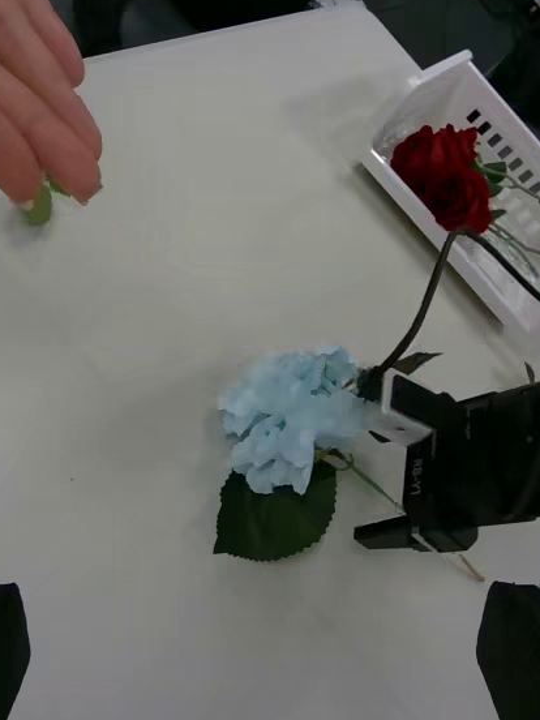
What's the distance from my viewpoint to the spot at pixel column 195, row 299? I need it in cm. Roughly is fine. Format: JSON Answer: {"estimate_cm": 46}
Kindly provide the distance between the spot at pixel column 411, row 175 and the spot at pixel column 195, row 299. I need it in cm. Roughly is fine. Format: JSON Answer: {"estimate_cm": 39}
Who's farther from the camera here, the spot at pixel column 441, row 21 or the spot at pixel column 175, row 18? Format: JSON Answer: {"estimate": "spot at pixel column 441, row 21"}
